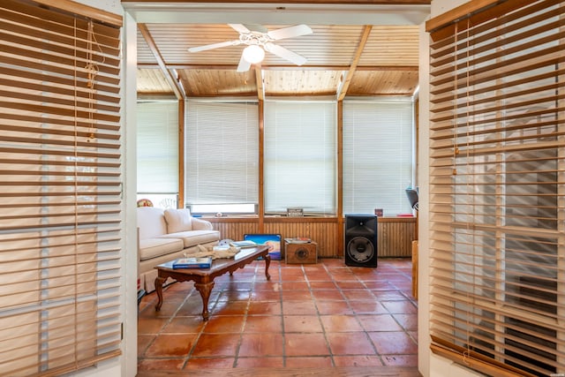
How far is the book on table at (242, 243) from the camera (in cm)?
358.0
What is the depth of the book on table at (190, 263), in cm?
261.1
